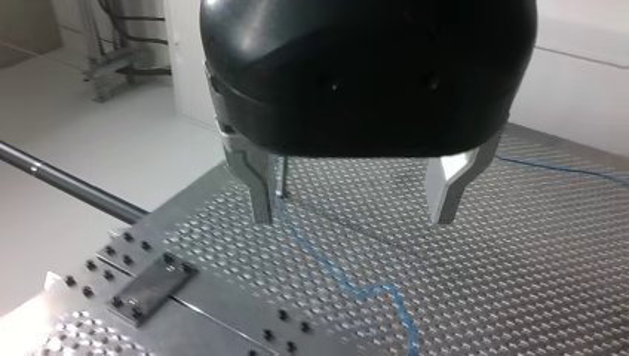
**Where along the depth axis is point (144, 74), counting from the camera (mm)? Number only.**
2317

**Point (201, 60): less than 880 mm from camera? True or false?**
false

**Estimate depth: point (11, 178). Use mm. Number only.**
1812

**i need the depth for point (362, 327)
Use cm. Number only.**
52.7

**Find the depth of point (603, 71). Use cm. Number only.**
121.9

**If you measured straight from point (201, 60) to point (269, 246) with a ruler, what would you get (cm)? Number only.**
150.4

